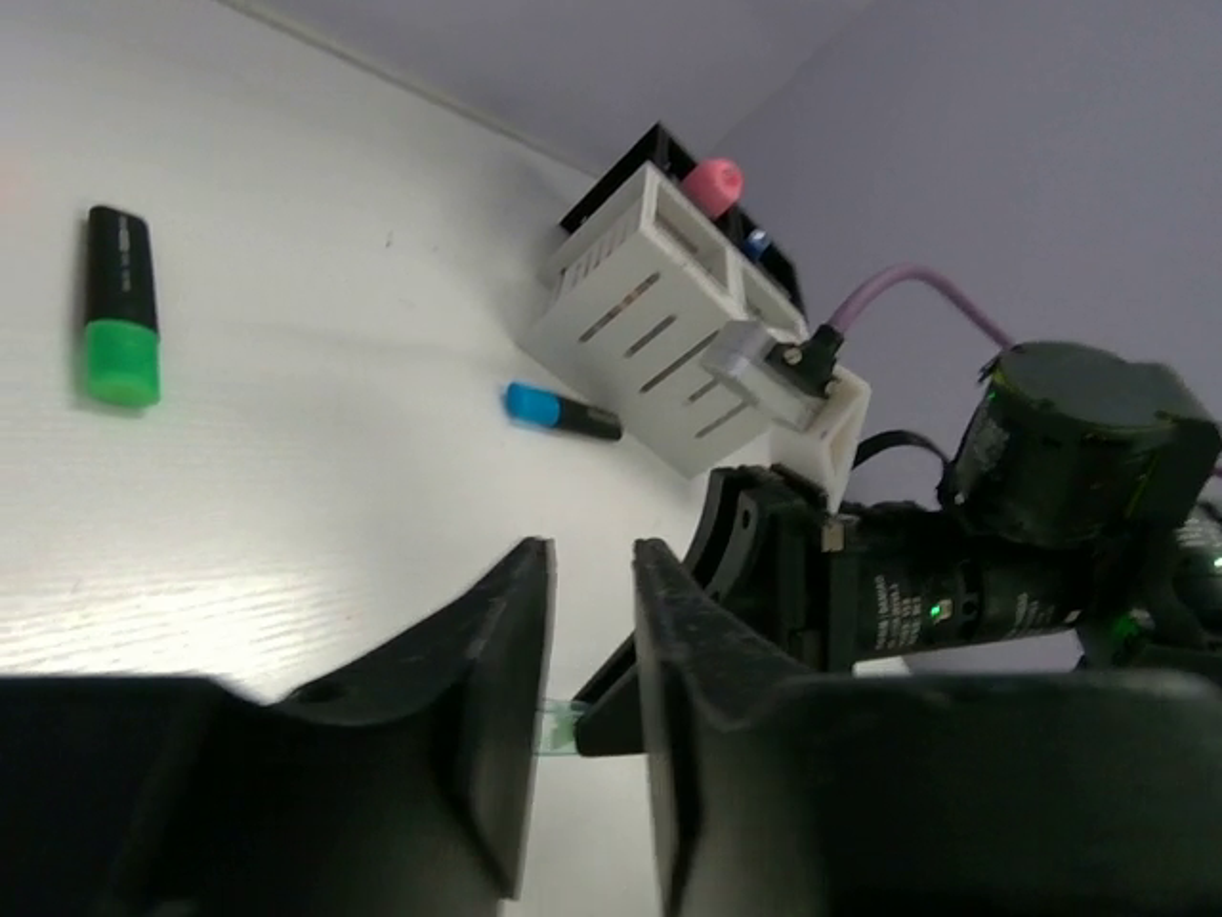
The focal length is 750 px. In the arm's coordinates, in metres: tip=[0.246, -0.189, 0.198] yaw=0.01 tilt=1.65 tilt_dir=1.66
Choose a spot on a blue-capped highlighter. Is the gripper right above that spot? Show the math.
Blue-capped highlighter: pixel (531, 405)
Going straight down, the gripper lands at: (208, 819)
Error right in the image ≈ 0.097 m
Error up in the image ≈ 0.280 m
Image right, in the arm's axes = (cos(yaw), sin(yaw)) = (cos(0.01), sin(0.01)) = (1.000, 0.010)
Image up, in the arm's axes = (-sin(yaw), cos(yaw)) = (-0.010, 1.000)
Move = error right × image right + error up × image up = 0.097 × (1.000, 0.010) + 0.280 × (-0.010, 1.000) = (0.094, 0.281) m
Goal = tip + move = (0.246, -0.189) + (0.094, 0.281) = (0.340, 0.092) m
Length of the move = √(0.094² + 0.281²) = 0.296 m
Lined up (within 0.02 m)? 0.296 ≥ 0.02, so no
